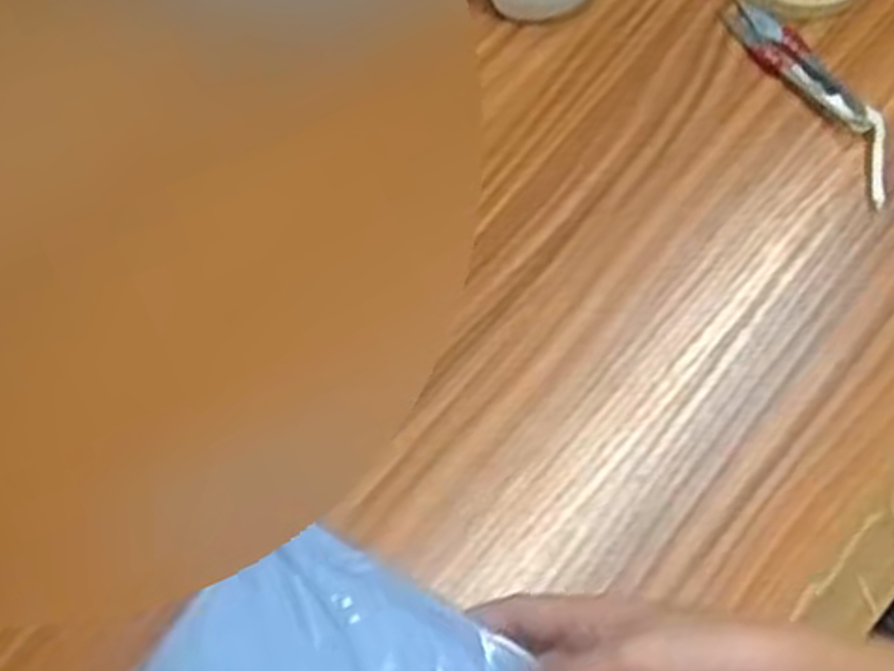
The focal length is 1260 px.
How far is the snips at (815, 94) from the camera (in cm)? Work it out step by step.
Edge pixels: (735, 2), (887, 191)
True size ≈ 12.6 cm
Apparent size = √((887 - 735)² + (191 - 2)²) = 243 px
Distance from the camera = focal length × true size / apparent size = 1260 × 12.6 / 243 = 65.3 cm
